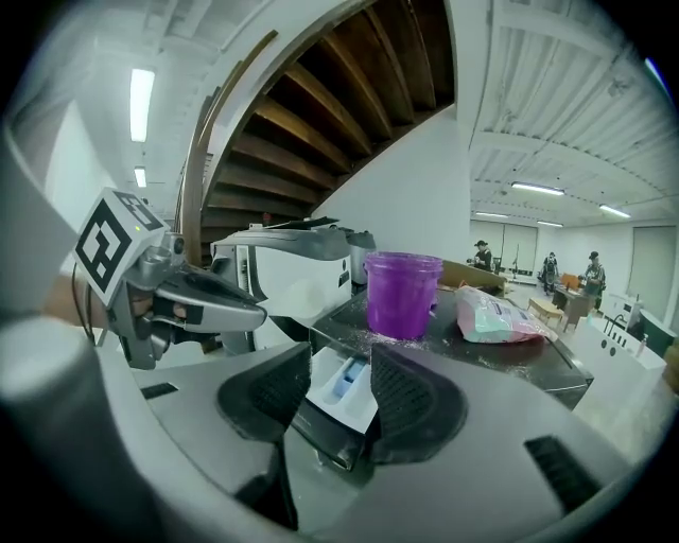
Prompt: Find the real distance, not the image one, between the surface at column 216, row 261 and the surface at column 331, row 187.
A) 148.9 centimeters
B) 101.7 centimeters
Response: A)

Prompt: how far away is the surface at column 331, row 187 from the camera in this shot
A) 90.1 centimeters
B) 173.0 centimeters
Response: B)

Prompt: If I drew a straight line from the surface at column 298, row 123 to the surface at column 270, row 192, how long would it be?
A) 67.0 centimeters
B) 25.9 centimeters
C) 107.7 centimeters
D) 41.6 centimeters
Response: A)

